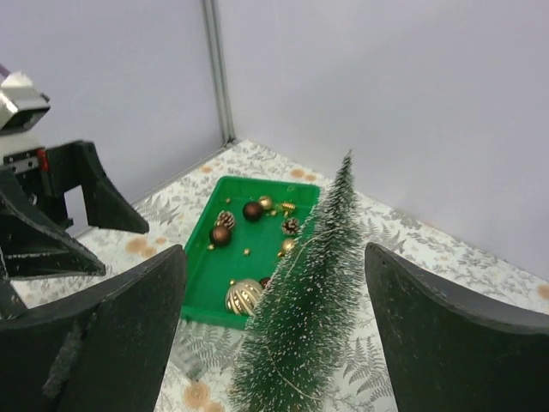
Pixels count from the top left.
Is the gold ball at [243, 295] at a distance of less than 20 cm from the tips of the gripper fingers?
No.
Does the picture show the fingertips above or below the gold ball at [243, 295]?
Above.
